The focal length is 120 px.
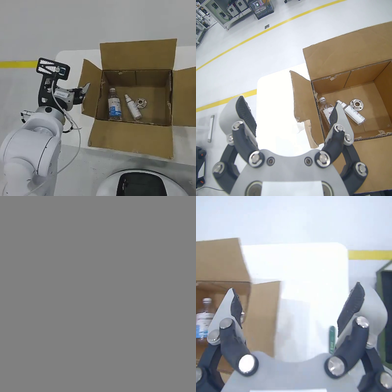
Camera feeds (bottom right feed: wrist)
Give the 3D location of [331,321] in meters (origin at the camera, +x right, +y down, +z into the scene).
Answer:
(0.130, 0.098, 0.426)

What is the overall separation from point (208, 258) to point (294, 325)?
34.4cm

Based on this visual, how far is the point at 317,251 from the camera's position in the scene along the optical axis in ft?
1.59

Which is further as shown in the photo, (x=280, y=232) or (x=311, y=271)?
(x=280, y=232)

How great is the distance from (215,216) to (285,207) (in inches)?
38.65

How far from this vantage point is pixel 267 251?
20.75 inches

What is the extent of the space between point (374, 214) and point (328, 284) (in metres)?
1.27

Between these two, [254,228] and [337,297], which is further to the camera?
[254,228]

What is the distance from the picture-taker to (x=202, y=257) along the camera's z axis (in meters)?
0.31

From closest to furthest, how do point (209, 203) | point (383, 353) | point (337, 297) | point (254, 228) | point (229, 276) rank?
point (229, 276) → point (337, 297) → point (383, 353) → point (254, 228) → point (209, 203)

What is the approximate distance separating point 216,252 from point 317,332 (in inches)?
15.51

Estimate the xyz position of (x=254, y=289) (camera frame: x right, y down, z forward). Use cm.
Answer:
(-10.7, -1.2, 31.4)

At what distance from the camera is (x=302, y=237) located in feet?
3.96

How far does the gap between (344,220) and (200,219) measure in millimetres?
1924

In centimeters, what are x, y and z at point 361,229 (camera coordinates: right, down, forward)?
(67.9, -64.2, 111.5)

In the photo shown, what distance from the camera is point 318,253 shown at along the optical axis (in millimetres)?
481

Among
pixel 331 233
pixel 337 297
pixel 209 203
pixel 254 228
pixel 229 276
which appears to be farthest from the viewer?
pixel 209 203

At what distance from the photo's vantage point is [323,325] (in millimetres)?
429

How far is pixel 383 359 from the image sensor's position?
2.523 feet

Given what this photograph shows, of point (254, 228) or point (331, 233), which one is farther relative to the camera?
point (254, 228)

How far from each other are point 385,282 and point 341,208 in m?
0.93

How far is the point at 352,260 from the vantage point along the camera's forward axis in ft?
3.47

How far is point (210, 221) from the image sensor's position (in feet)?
4.87
